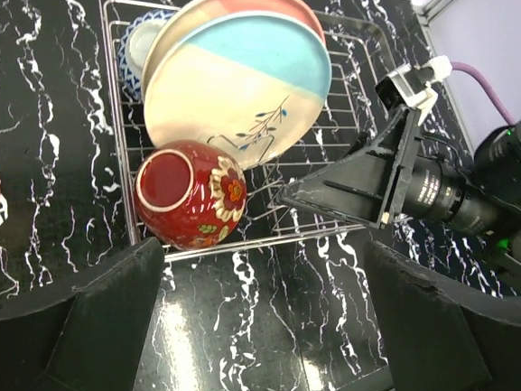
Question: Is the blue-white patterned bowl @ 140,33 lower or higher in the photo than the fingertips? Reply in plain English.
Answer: In the photo, the blue-white patterned bowl @ 140,33 appears higher than the fingertips.

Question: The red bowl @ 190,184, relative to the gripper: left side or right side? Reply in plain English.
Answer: With respect to the fingers, the red bowl @ 190,184 is located on the left.

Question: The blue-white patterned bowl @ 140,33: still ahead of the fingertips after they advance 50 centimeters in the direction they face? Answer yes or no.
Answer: no

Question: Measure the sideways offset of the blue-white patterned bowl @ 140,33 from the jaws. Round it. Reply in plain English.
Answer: The sideways correction needed to align the end effector with the blue-white patterned bowl @ 140,33 is 13 centimeters left.

